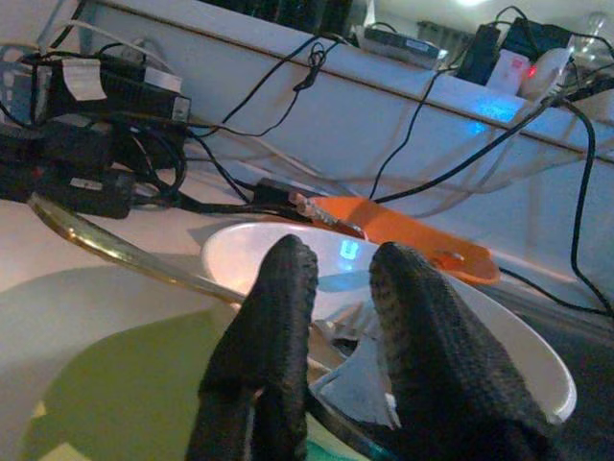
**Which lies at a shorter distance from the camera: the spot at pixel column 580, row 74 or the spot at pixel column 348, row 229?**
the spot at pixel column 348, row 229

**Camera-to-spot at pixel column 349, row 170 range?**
53.0 cm

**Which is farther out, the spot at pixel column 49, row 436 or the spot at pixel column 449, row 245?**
the spot at pixel column 449, row 245

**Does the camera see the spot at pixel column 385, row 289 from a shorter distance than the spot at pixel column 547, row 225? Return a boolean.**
true

